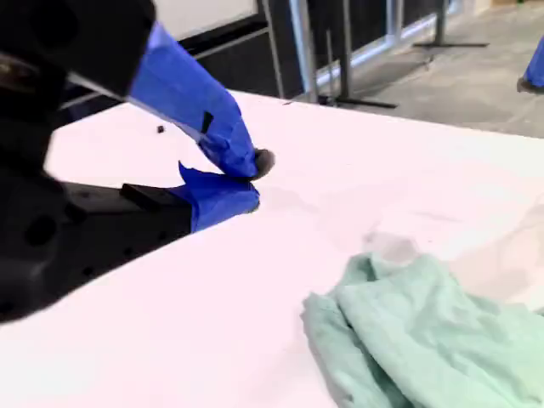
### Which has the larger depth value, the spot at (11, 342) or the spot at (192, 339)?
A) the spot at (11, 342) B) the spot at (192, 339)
A

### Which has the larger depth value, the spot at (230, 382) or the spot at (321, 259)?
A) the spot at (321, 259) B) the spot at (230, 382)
A

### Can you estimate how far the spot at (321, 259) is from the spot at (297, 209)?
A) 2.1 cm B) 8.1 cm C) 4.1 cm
B

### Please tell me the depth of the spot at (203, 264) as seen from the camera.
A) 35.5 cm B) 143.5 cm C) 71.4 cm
A

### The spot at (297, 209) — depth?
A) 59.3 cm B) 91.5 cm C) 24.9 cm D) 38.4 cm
D

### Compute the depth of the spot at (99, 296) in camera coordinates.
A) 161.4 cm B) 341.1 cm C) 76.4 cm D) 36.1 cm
D

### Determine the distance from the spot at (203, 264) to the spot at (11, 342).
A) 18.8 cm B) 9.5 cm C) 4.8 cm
A

